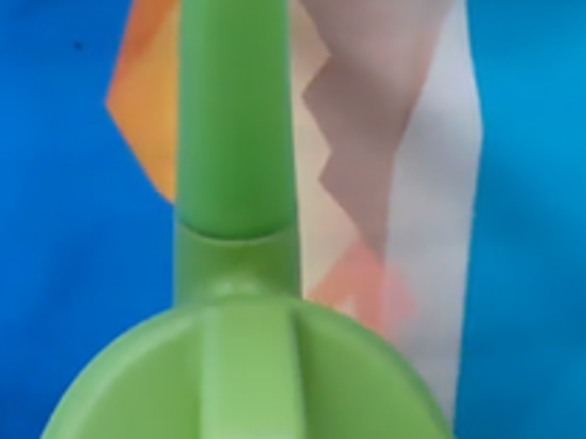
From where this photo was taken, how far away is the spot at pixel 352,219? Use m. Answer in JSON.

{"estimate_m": 0.456}

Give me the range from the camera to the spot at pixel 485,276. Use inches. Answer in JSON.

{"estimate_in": 18.1}

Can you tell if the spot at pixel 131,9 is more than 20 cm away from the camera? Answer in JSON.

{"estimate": true}

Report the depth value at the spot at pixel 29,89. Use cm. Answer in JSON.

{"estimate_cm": 44.6}

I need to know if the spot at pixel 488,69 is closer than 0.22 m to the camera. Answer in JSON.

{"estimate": false}

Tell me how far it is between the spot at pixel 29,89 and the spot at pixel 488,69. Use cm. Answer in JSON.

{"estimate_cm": 16.4}

